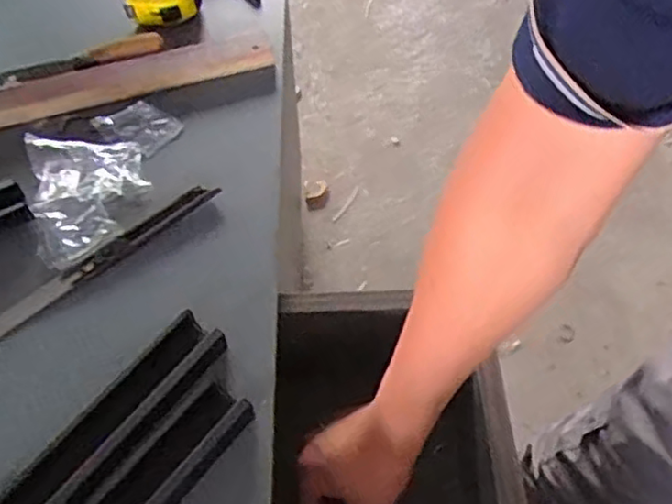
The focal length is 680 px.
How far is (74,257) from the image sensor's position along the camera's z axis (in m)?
0.542

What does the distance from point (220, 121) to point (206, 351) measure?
0.895 ft

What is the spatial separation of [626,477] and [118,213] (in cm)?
52.2

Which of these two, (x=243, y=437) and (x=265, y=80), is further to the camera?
(x=265, y=80)

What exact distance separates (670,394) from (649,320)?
0.881 metres

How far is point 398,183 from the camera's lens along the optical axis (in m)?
1.820

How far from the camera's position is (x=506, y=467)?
1.453ft

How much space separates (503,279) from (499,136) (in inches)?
3.36

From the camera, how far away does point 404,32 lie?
271.2 cm

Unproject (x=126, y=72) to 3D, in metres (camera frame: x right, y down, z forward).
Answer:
(-0.212, -0.181, 0.688)

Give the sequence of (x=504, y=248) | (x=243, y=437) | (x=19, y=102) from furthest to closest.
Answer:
1. (x=19, y=102)
2. (x=243, y=437)
3. (x=504, y=248)

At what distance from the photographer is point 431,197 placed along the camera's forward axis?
69.33 inches

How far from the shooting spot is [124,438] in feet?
1.391

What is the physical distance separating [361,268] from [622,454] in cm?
98.9

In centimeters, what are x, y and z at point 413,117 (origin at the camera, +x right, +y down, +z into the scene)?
(24.8, -42.6, 214.1)

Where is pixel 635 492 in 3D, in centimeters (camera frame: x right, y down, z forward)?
(28.0, 22.5, 62.6)

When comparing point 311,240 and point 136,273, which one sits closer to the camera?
point 136,273

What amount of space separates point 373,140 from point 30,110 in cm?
146.1

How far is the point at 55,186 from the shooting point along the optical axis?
583 mm

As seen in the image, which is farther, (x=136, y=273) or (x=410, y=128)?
(x=410, y=128)

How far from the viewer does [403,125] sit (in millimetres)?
2090

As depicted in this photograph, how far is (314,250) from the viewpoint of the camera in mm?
1633

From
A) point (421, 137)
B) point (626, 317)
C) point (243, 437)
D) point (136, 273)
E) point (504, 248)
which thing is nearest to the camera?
point (504, 248)
